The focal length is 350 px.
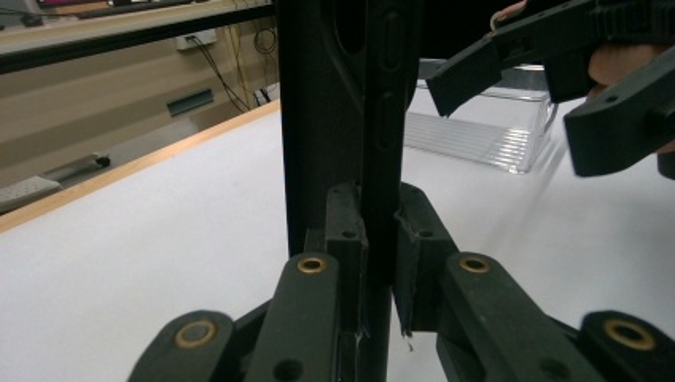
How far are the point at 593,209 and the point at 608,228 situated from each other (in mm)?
23

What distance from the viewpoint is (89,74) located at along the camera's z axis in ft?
3.907

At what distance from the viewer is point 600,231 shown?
251mm

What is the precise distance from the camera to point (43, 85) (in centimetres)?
110.9

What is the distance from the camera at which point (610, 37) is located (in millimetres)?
159

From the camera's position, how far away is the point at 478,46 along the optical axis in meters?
0.176

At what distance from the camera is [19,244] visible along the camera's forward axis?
31.4cm

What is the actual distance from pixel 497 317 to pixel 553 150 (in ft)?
1.206

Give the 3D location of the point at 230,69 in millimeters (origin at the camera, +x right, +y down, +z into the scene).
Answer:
(-500, -562, 1585)

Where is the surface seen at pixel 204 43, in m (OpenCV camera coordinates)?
(-0.560, -0.616, 1.435)

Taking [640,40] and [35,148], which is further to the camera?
[35,148]

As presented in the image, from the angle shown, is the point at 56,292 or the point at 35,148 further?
the point at 35,148

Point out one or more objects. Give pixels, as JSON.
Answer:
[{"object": "case", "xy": [343, 120]}]

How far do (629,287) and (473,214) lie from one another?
0.107 meters

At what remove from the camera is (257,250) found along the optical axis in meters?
0.271

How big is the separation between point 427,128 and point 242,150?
0.740 ft

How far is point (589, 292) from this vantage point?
20.8 centimetres

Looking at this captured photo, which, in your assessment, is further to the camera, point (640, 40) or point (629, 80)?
point (640, 40)
